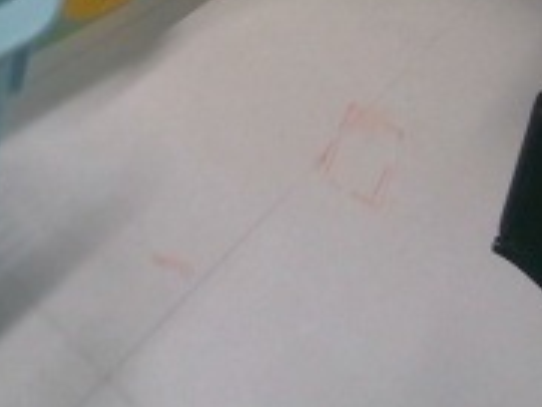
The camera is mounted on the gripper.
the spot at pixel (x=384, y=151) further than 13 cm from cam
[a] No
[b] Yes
[b] Yes
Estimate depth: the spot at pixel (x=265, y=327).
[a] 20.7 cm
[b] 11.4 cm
[a] 20.7 cm
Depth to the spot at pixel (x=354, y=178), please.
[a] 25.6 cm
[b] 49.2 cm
[a] 25.6 cm
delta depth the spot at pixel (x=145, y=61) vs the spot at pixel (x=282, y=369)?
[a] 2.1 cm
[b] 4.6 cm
[b] 4.6 cm
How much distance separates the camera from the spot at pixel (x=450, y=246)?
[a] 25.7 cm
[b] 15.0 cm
[a] 25.7 cm
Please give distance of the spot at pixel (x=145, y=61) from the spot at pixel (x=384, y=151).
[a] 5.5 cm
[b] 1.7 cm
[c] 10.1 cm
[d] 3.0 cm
[c] 10.1 cm
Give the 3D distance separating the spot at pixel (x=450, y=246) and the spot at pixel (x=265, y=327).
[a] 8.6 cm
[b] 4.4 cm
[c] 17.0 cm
[a] 8.6 cm
